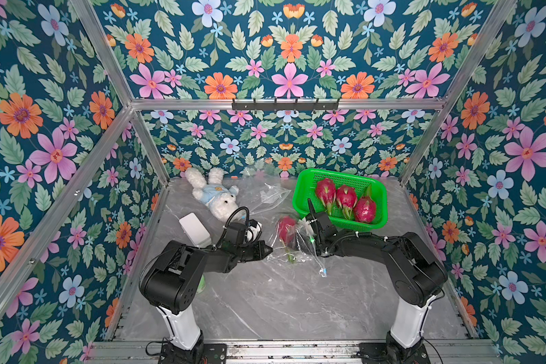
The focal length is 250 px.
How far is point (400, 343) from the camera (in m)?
0.636
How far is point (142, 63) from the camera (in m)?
0.844
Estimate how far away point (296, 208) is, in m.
1.000
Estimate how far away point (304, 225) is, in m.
0.890
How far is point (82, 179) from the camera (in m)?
0.693
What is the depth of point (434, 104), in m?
0.941
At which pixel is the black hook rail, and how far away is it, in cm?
(254, 105), 92.7 cm
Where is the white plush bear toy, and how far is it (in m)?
(211, 191), 1.054 m
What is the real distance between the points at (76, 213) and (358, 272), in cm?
93.9
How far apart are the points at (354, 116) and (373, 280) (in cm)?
63.9
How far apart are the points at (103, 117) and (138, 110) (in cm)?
15.3
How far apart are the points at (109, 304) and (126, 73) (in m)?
0.807
